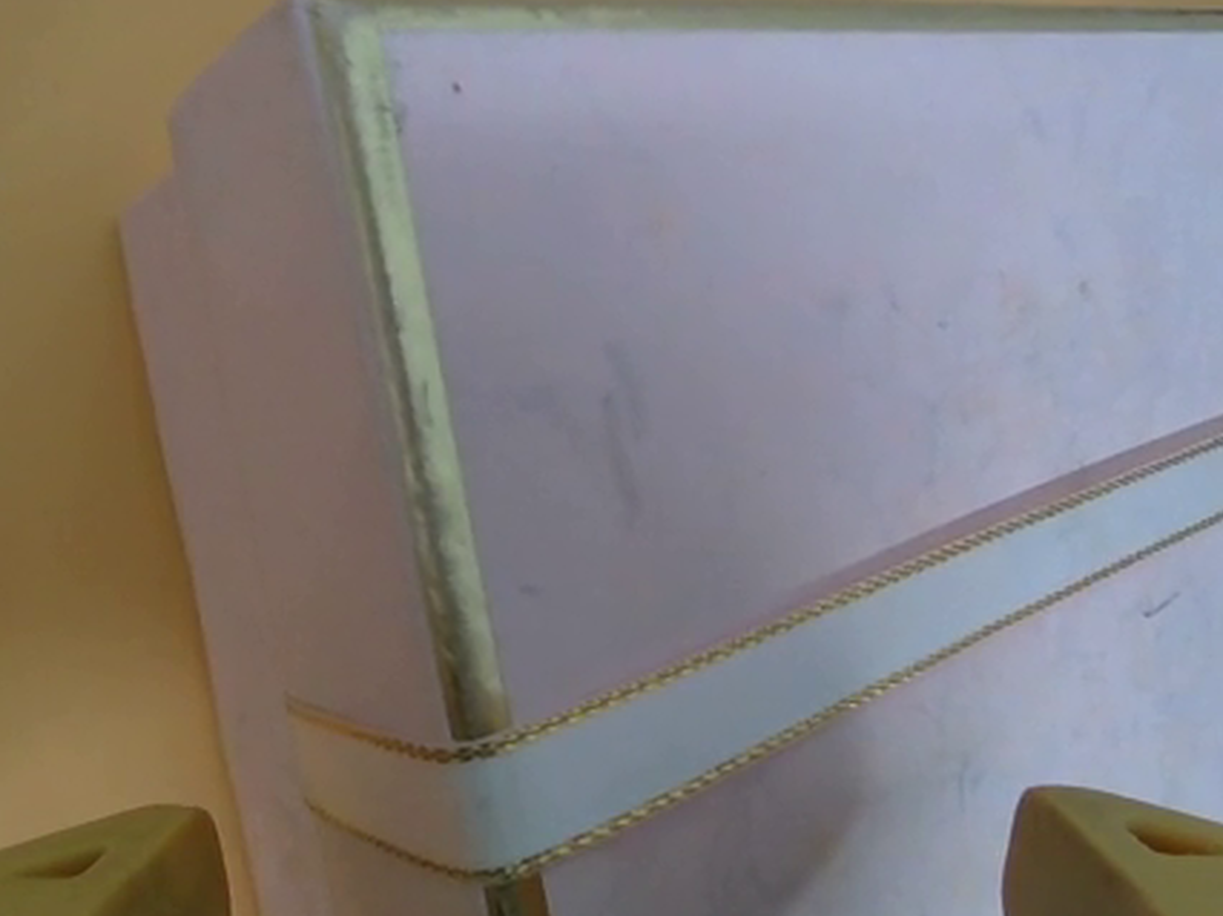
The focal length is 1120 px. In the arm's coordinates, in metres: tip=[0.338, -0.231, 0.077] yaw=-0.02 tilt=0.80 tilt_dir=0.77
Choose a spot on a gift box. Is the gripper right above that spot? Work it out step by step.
Gift box: at (744, 440)
Where the gripper would land: (606, 843)
Gap right in the image: about 0.005 m
Gap up in the image: about 0.034 m
Image right, in the arm's axes = (cos(yaw), sin(yaw)) = (cos(-0.02), sin(-0.02)) = (1.000, -0.020)
Image up, in the arm's axes = (-sin(yaw), cos(yaw)) = (0.020, 1.000)
Move = gap right * image right + gap up * image up = 0.005 * (1.000, -0.020) + 0.034 * (0.020, 1.000) = (0.006, 0.034) m
Target = tip + move = (0.338, -0.231) + (0.006, 0.034) = (0.344, -0.197) m
Length of the move = sqrt(0.006^2 + 0.034^2) = 0.035 m
Lined up (within 0.02 m)? 0.035 >= 0.02, so no
